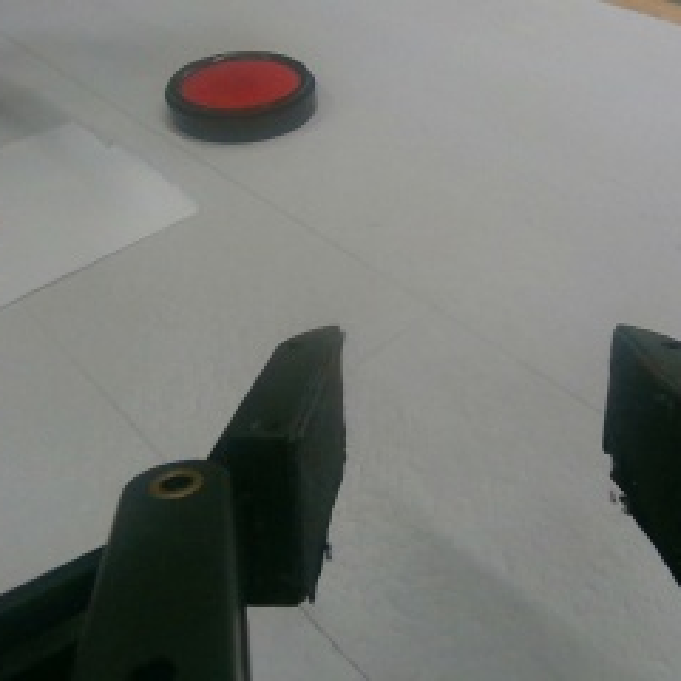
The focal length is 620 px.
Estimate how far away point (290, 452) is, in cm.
7.2
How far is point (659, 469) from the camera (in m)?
0.084
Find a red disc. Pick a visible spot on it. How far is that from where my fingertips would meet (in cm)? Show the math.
Where the fingertips would meet: at (470, 387), depth ≈ 11.2 cm
Red disc: at (236, 83), depth ≈ 28.7 cm
Ahead = object depth − fingertip depth = 28.7 − 11.2 = 17.5 cm
Right of the fingertips ≈ -9.5 cm
Down from the fingertips ≈ -12.9 cm
Straight-line distance = √(ahead² + right² + down²) = √(17.5² + (-9.5)² + (-12.9)²) = 23.7 cm
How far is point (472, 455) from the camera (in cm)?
16.4
